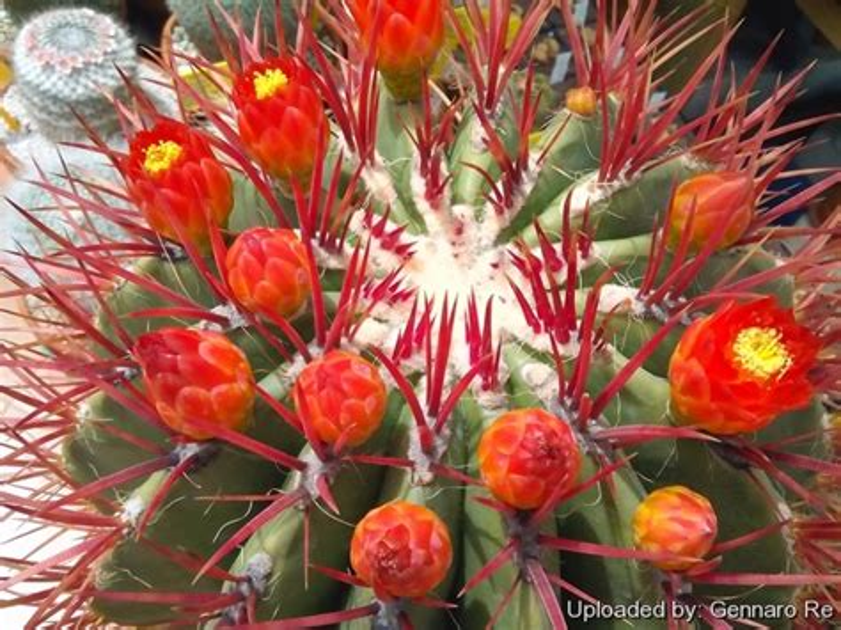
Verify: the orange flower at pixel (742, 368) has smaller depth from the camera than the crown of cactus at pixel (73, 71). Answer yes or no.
yes
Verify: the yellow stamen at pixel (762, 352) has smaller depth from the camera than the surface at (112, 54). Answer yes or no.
yes
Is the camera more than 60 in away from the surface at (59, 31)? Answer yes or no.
no
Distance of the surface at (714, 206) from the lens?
about 50.1 cm
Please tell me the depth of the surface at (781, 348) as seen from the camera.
about 44.4 cm
